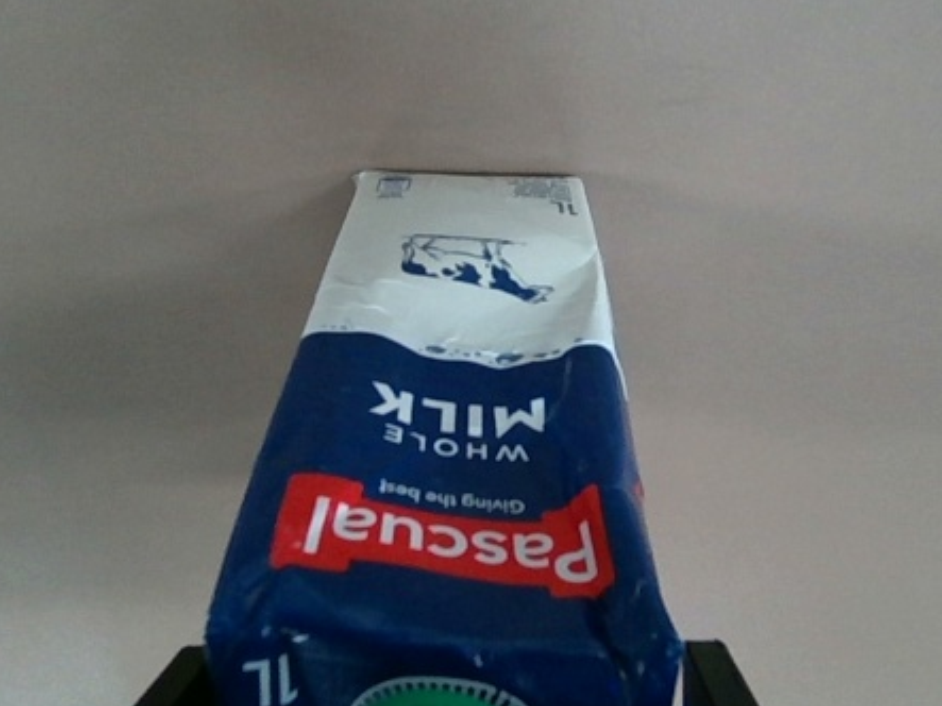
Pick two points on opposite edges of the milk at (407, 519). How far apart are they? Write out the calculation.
True span ≈ 6.8 cm
Edges: (237, 519), (643, 519)
Apparent span = 643 − 237 = 406 px
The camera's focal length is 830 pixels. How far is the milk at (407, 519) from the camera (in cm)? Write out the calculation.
Distance = focal length × true span ÷ apparent span = 830 × 6.8 ÷ 406 = 13.9 cm
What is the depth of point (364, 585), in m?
0.123
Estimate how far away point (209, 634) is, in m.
0.120
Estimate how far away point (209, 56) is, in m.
0.255
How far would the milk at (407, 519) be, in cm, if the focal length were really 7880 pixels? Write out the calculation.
Distance = focal length × true span ÷ apparent span = 7880 × 6.8 ÷ 406 = 132.0 cm
